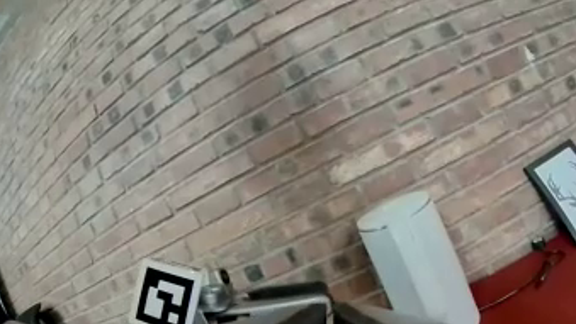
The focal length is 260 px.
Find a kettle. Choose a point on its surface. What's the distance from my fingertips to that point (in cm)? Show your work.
Where the fingertips would meet: at (310, 301), depth ≈ 10.7 cm
Kettle: at (417, 260), depth ≈ 36.0 cm
Forward = object depth - fingertip depth = 36.0 - 10.7 = 25.3 cm
Right of the fingertips ≈ 14.1 cm
Down from the fingertips ≈ 6.5 cm
Straight-line distance = sqrt(forward^2 + right^2 + down^2) = sqrt(25.3^2 + 14.1^2 + 6.5^2) = 29.7 cm
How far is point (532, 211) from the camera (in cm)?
49.3
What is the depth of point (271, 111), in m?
0.528
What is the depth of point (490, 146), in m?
0.495
